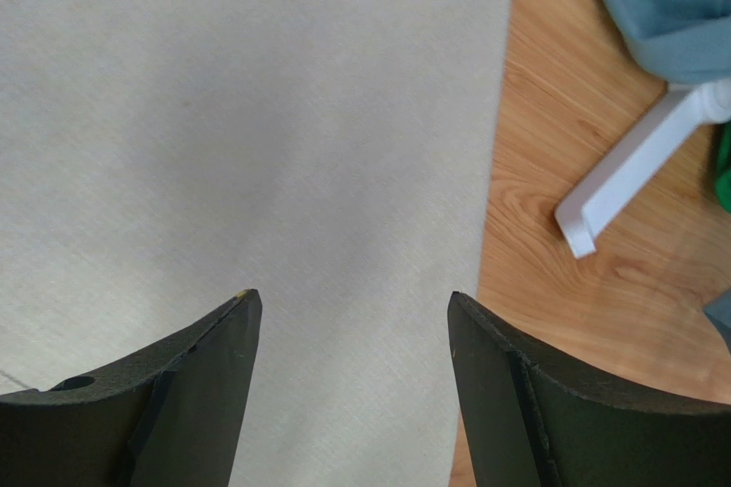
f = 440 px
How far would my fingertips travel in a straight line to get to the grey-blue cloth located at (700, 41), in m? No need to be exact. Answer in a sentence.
The Euclidean distance from the gripper fingertips to the grey-blue cloth located at (700, 41) is 0.31 metres.
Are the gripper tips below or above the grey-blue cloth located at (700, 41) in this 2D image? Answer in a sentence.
The gripper tips appear below the grey-blue cloth located at (700, 41) in the 2D image.
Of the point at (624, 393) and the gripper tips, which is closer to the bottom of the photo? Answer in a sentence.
The point at (624, 393) is nearer the bottom of the photo than the gripper tips.
